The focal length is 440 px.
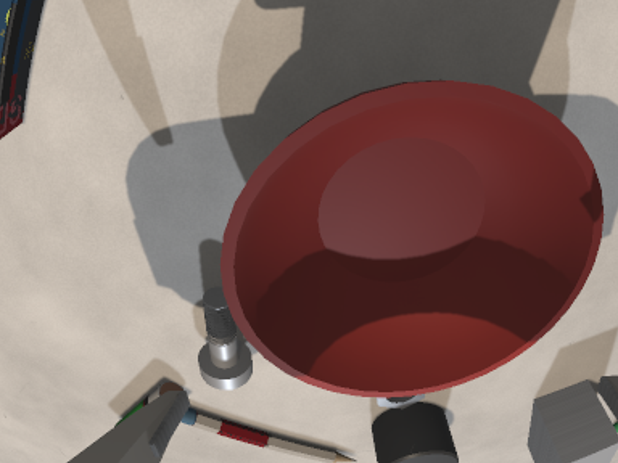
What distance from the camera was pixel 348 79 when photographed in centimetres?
10.3

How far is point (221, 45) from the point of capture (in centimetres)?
9.8

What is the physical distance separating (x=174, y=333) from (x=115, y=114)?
81 mm

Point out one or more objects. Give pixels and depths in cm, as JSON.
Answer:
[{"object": "bowl", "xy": [412, 238], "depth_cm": 12.6}, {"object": "bolt", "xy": [222, 346], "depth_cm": 13.5}, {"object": "pencil", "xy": [261, 438], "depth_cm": 18.6}, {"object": "block", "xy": [570, 439], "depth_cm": 16.4}, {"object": "cylinder", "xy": [414, 444], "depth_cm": 16.3}]

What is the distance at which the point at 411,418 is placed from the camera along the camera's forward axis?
17.4 centimetres

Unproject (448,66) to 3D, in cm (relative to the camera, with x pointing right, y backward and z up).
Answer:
(3.4, -10.1, 4.2)

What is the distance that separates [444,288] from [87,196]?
0.114 metres

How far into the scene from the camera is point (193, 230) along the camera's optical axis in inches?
5.04

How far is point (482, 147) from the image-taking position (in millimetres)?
105

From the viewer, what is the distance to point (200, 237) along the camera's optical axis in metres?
0.129

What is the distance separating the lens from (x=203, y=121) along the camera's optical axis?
0.109 m

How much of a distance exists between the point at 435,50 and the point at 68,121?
3.94 inches

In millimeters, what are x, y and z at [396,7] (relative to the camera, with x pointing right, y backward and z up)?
(19, -93, 53)

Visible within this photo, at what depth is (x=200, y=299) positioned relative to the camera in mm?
143

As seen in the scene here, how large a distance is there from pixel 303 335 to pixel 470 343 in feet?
0.169
